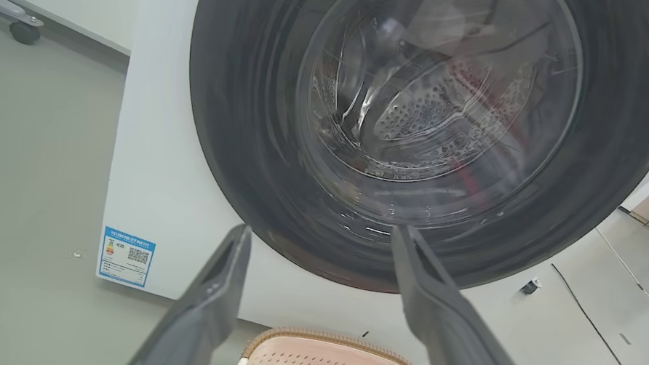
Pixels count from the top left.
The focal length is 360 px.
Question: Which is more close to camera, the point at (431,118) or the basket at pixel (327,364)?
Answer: The nearer one is the point at (431,118).

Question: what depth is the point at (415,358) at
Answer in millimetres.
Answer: 639 mm, roughly.

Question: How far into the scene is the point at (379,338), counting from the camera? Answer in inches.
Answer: Approximately 23.9 in.

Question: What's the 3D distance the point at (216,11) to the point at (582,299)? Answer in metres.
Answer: Roughly 1.731 m in a straight line.

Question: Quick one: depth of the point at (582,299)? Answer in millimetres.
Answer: Somewhere near 1419 mm.

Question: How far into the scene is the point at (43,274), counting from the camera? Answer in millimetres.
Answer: The point at (43,274) sits about 510 mm away.

